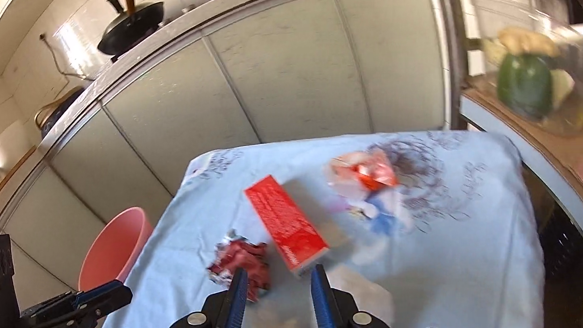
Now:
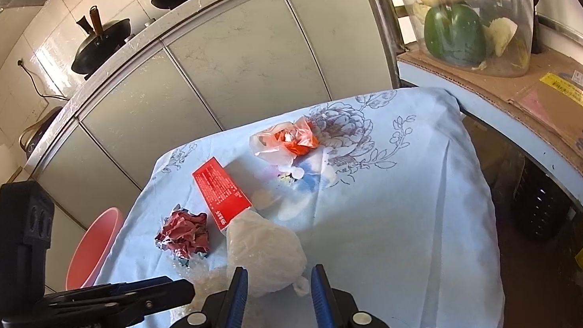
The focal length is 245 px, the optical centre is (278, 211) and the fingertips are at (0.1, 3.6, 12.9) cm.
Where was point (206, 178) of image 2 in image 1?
[264, 201]
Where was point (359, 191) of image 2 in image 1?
[435, 243]
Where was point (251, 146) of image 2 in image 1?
[320, 173]
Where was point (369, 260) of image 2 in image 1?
[444, 318]
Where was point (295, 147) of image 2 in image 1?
[371, 183]
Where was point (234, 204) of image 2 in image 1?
[306, 241]
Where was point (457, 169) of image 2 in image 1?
[522, 231]
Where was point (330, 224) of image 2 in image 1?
[408, 277]
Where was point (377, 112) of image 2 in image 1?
[449, 153]
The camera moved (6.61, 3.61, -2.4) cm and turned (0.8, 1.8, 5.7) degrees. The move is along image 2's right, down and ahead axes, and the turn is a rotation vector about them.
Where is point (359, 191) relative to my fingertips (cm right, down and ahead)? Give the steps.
Match in image 1: (435, 243)
Lens distortion: too large to triangulate
Depth by eye ≈ 21.9 cm
Right of the camera ≈ 7.5 cm
Down from the camera ≈ -1.8 cm
From the fingertips = (right, down, depth) - fingertips = (7.5, -1.8, 21.9) - (0.1, 3.6, 12.9) = (7.4, -5.4, 9.0) cm
Between the fingers? no
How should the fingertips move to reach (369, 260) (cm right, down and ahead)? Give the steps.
Match in image 1: (444, 318)
Lens distortion: too large to triangulate
Depth by eye ≈ 17.4 cm
Right of the camera ≈ 6.9 cm
Down from the camera ≈ 3.7 cm
From the fingertips = (right, down, depth) - fingertips = (6.9, 3.7, 17.4) - (0.1, 3.6, 12.9) = (6.8, 0.1, 4.5) cm
Between the fingers? no
